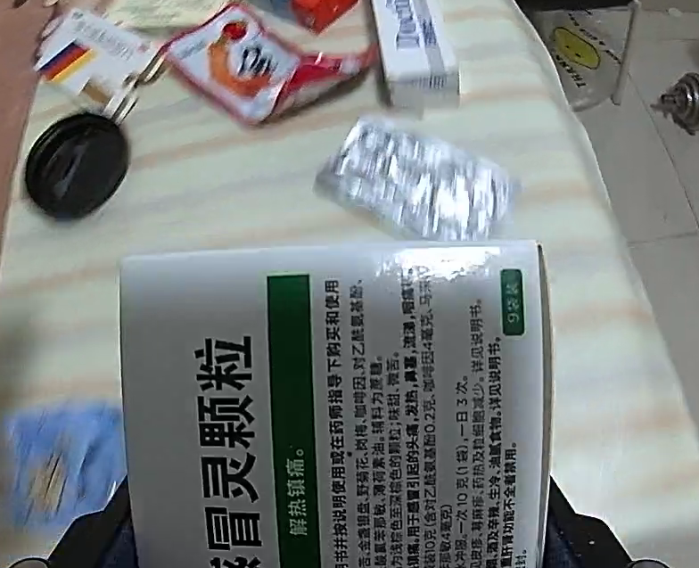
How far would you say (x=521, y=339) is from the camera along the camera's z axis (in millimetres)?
90

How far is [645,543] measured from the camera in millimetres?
240

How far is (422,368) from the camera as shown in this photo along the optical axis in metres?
0.089

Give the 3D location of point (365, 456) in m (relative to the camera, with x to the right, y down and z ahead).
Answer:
(0.003, 0.029, 0.088)

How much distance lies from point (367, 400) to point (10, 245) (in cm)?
38.3

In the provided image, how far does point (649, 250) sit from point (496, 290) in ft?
3.787

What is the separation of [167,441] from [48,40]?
52.1cm

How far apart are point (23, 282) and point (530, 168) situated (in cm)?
35.8

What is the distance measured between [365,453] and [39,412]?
0.308 metres

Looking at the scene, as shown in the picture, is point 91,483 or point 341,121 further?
point 341,121

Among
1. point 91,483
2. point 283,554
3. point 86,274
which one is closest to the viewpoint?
point 283,554

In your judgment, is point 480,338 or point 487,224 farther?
point 487,224

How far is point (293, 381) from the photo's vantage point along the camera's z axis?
8.9 cm

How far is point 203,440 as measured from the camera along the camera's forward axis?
3.47 inches

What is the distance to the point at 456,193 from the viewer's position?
1.069ft

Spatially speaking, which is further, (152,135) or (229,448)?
(152,135)

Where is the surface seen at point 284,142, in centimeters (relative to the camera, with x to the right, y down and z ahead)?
(-4.3, -9.5, 35.7)

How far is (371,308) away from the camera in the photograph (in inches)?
3.55

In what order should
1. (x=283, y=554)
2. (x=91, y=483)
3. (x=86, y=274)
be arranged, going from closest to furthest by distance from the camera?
(x=283, y=554)
(x=91, y=483)
(x=86, y=274)

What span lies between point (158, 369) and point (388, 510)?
0.046 metres

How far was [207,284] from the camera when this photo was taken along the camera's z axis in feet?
0.296

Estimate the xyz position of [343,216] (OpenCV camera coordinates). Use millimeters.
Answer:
(-3, -41, 330)

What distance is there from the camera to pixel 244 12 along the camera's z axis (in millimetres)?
402
